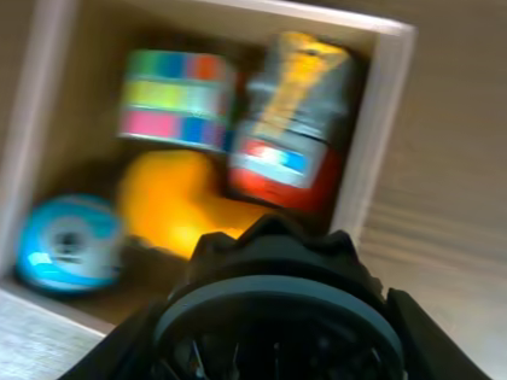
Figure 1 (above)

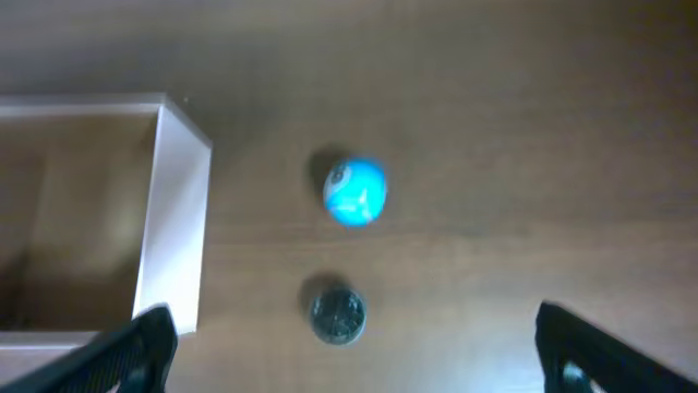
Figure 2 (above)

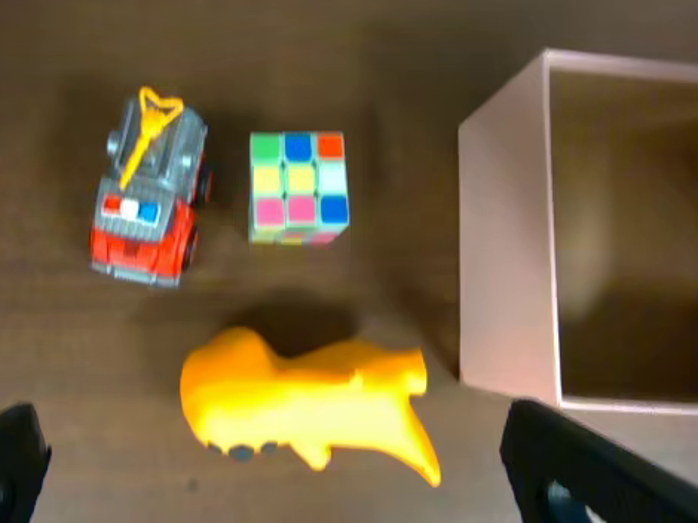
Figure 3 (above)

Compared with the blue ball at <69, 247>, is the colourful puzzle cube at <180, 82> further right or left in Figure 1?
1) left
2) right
2
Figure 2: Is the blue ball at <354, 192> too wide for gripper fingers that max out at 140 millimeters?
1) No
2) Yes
1
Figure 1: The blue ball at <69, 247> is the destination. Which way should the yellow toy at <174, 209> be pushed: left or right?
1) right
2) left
2
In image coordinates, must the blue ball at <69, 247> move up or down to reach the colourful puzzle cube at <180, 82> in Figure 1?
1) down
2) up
2
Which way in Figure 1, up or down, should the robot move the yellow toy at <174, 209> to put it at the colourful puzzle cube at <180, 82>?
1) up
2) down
1
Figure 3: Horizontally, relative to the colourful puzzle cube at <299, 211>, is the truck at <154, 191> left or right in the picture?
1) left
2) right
1
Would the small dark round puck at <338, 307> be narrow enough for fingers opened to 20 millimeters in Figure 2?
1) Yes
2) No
2
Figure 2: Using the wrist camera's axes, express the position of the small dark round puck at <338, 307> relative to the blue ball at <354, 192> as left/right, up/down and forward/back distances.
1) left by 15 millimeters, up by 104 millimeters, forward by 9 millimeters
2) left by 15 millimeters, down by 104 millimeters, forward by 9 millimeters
2
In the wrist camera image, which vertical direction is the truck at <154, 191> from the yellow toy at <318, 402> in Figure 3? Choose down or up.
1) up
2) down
1
